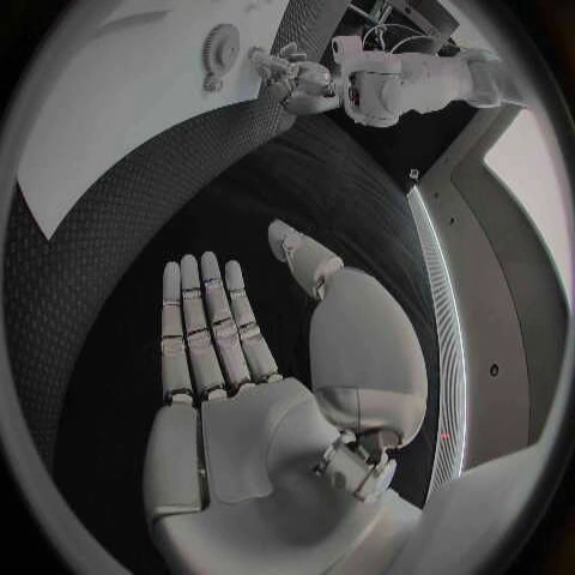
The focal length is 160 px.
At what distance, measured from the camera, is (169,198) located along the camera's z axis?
0.210 metres

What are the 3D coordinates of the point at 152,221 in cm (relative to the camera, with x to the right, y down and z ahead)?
(-20.2, -8.2, 19.6)

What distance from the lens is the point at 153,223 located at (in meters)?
0.201

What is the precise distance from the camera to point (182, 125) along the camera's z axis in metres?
0.150

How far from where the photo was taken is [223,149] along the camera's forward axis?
278 mm

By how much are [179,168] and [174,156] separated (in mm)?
24

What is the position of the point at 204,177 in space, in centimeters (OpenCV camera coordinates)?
(-15.8, -17.6, 27.5)

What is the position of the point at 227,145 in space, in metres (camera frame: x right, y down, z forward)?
(-0.119, -0.242, 0.283)

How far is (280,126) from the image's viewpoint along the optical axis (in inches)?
19.41

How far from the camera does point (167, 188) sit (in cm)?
19.3

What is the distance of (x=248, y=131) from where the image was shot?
12.75 inches

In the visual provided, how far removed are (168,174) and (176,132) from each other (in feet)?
0.169

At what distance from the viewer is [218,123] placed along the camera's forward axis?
0.708 feet

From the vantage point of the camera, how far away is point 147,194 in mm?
160
